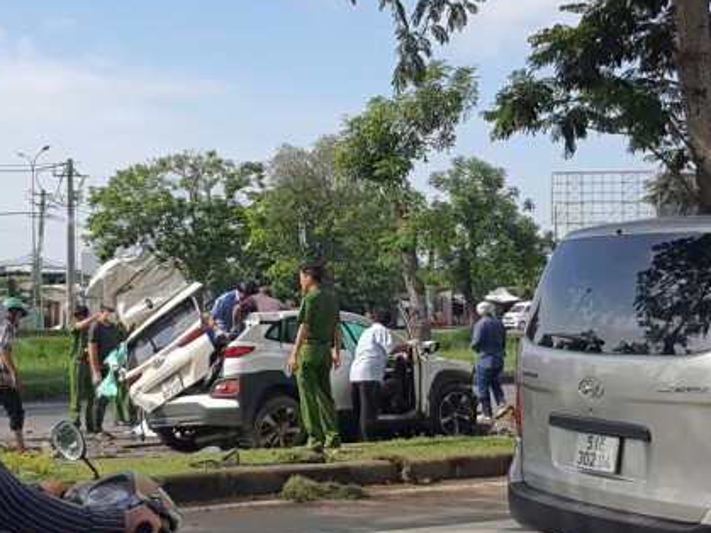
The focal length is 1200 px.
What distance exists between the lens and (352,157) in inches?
1193

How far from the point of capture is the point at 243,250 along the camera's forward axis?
55999 millimetres

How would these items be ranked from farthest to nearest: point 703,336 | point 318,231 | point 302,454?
point 318,231 > point 302,454 > point 703,336

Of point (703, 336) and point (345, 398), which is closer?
point (703, 336)

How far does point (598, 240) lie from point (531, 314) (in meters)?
0.62

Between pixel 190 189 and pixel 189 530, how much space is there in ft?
158

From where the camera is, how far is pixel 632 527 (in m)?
5.20

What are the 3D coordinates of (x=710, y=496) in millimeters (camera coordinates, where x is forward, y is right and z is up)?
(4970, 1468, -952)

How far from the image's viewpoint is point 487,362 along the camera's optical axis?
15028mm

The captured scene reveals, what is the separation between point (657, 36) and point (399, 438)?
501 cm

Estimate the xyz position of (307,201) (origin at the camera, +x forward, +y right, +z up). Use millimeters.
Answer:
(47446, -1877, 2580)

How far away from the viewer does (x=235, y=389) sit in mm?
12120

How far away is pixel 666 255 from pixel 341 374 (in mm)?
7886

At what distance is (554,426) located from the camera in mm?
5787

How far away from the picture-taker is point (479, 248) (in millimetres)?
47881

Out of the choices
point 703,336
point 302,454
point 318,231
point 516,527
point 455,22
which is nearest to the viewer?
point 703,336

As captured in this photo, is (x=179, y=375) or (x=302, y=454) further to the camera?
(x=179, y=375)

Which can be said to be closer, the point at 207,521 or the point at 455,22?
the point at 207,521

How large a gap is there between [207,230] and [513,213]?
1537 cm

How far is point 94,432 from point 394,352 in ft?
13.3

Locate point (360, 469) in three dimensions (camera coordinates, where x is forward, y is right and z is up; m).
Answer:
(10.03, 0.04, -1.69)

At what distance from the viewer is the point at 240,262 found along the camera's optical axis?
5612 centimetres

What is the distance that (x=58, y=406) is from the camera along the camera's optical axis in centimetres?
2091
